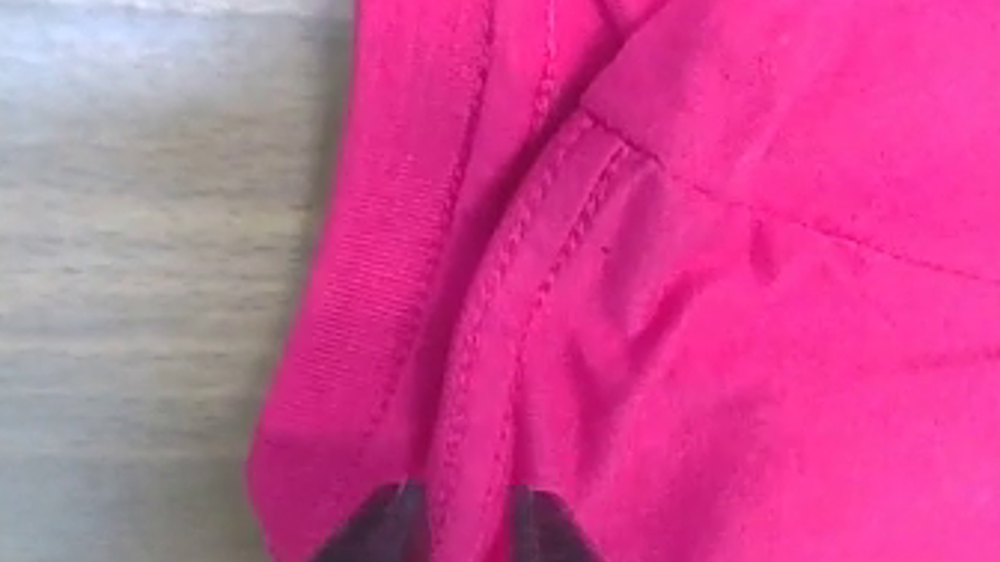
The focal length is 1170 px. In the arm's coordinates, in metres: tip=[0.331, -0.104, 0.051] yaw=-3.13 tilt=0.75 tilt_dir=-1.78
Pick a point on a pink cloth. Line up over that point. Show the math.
Pink cloth: pixel (897, 173)
Where the gripper would land: (435, 457)
Offset right in the image: about 0.076 m
Offset up in the image: about 0.042 m
Image right, in the arm's axes = (cos(yaw), sin(yaw)) = (cos(-3.13), sin(-3.13)) = (-1.000, -0.012)
Image up, in the arm's axes = (-sin(yaw), cos(yaw)) = (0.012, -1.000)
Move = offset right * image right + offset up * image up = 0.076 * (-1.000, -0.012) + 0.042 * (0.012, -1.000) = (-0.075, -0.043) m
Goal = tip + move = (0.331, -0.104) + (-0.075, -0.043) = (0.256, -0.147) m
Length of the move = sqrt((-0.075)^2 + (-0.043)^2) = 0.086 m
Lined up to begin with (within 0.02 m)? 0.086 >= 0.02, so no
